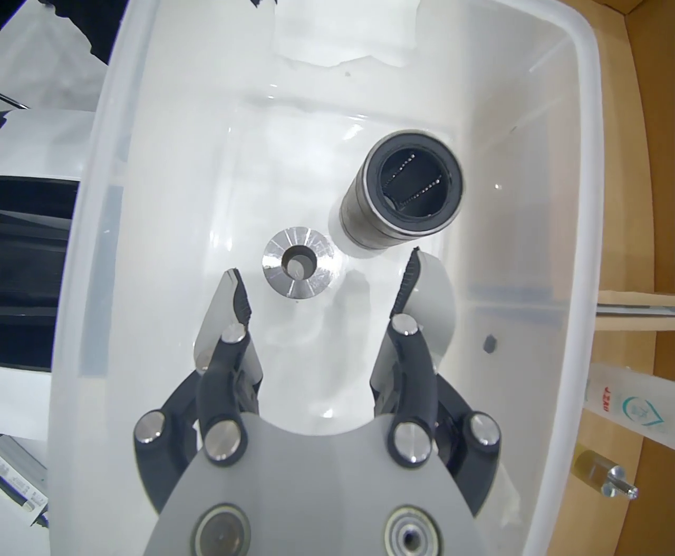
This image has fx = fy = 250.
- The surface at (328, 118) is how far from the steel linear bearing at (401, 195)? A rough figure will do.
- Between the steel linear bearing at (401, 195) and the surface at (328, 118), the distance is 9 cm.
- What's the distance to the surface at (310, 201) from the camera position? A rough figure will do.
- The camera sees the surface at (310, 201) at a depth of 18 cm.
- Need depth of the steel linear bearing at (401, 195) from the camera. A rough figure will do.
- The estimated depth of the steel linear bearing at (401, 195) from the camera is 14 cm.
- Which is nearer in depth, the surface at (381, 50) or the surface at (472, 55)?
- Between the surface at (381, 50) and the surface at (472, 55), the lens is nearest to the surface at (472, 55).
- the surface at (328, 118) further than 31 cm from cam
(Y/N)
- N
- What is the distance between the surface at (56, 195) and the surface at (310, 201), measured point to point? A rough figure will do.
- The surface at (310, 201) lies at a distance from the surface at (56, 195) of about 50 cm.
